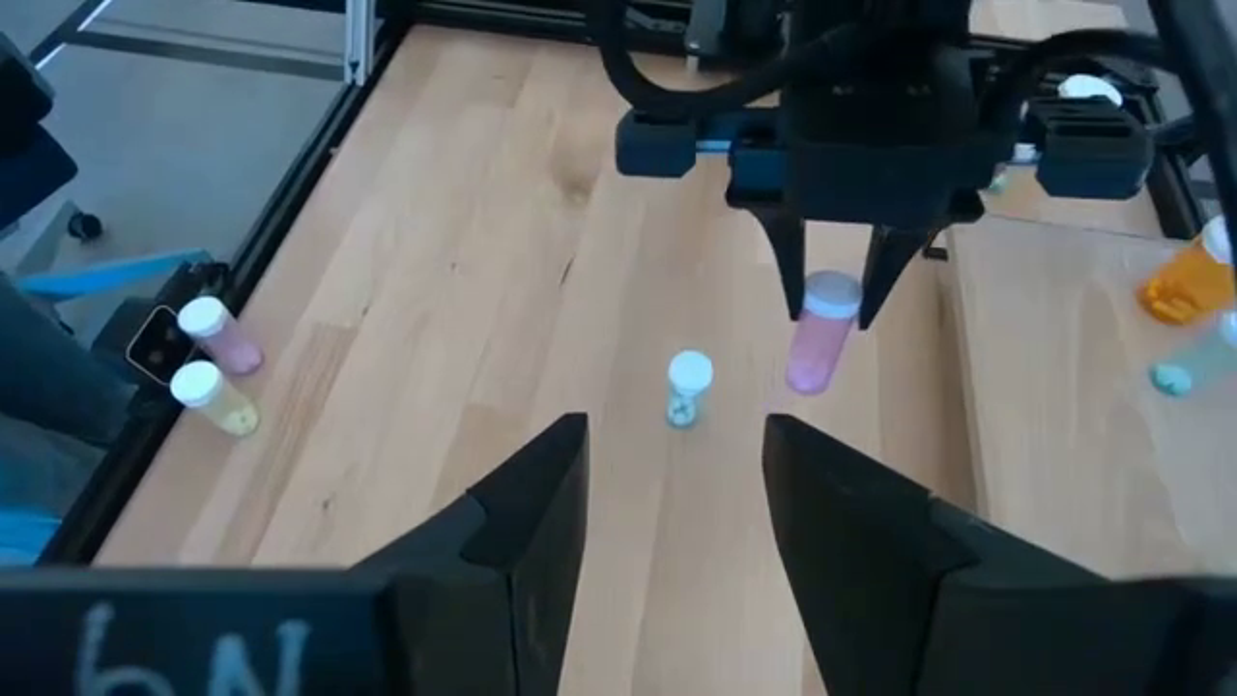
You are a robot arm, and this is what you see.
Question: To set a block down between the yellowish @ (209, 397) and the pink bottle @ (822, 345) in the image, which side of the pink bottle @ (822, 345) should it go on, left or right?
A. right
B. left
Answer: B

Question: If the yellowish @ (209, 397) had been mistakenly moved to exactly where the pink bottle @ (822, 345) is, which way would it need to go back in the image, left or right?
A. left
B. right
Answer: A

